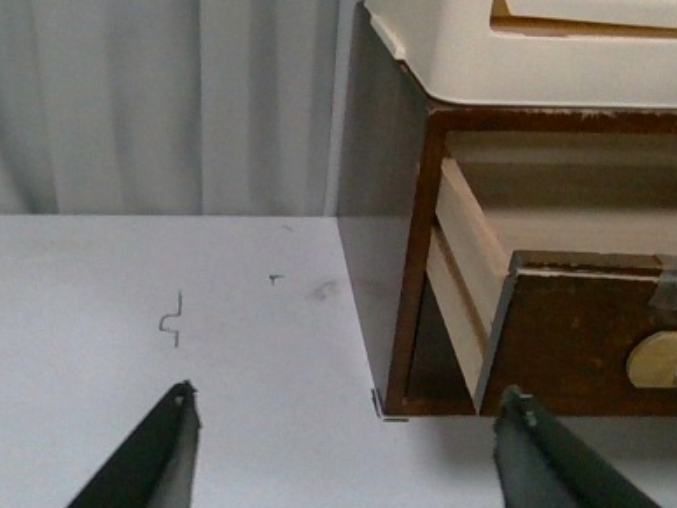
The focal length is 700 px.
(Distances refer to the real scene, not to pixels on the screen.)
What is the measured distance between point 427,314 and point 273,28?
0.305 m

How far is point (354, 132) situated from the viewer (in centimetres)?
58.6

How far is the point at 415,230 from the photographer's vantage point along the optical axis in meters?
0.394

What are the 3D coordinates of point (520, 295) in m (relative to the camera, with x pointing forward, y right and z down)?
(0.271, 0.068, 0.015)

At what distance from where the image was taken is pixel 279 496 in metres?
0.411

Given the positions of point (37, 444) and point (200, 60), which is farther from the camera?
point (200, 60)

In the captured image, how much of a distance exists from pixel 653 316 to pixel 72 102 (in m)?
0.509

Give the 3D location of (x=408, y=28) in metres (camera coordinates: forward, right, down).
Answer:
(0.408, 0.040, -0.130)

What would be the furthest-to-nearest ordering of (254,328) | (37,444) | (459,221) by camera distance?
(254,328) → (37,444) → (459,221)

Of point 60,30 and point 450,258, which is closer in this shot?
point 450,258

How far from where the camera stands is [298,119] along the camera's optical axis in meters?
0.647

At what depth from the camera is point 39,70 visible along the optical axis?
59.2 centimetres

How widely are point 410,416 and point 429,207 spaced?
15.7cm

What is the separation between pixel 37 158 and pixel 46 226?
0.219 ft

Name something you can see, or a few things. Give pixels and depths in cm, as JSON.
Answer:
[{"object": "grey curtain", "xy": [60, 7], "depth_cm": 55.8}]

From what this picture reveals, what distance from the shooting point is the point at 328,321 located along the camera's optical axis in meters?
0.563

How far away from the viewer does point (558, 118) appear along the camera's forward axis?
1.218ft

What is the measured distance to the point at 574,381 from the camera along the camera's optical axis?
297 mm
